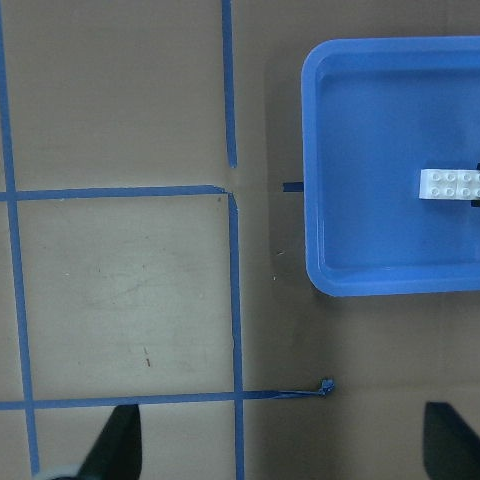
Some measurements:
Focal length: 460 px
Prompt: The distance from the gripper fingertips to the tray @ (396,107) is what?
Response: ~427 millimetres

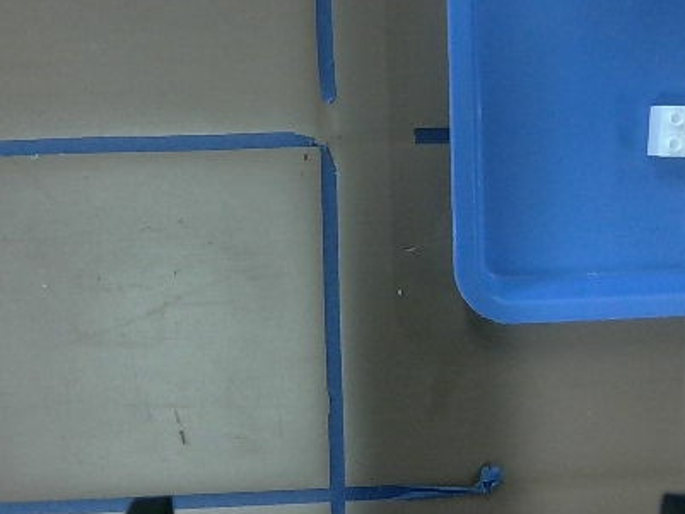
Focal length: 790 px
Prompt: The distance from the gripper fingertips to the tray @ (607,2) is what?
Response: ~423 millimetres

